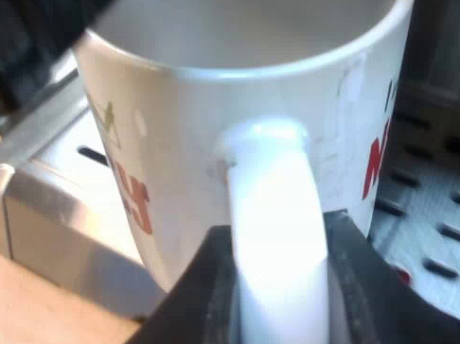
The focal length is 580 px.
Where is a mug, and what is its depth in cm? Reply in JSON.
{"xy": [228, 57], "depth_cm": 16.9}
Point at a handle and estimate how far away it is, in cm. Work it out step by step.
Location: (278, 240)
Opposite edges: (232, 240), (324, 230)
Size in pixels = sqrt((324 - 232)**2 + (240 - 230)**2) = 93 px
Real size ~ 1.5 cm
Depth = focal length * real size / size in pixels = 580 * 1.5 / 93 = 9.4 cm
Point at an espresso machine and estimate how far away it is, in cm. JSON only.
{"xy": [457, 265], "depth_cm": 19.3}
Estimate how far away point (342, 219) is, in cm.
9.8
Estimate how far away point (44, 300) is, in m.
0.24
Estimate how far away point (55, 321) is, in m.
0.24
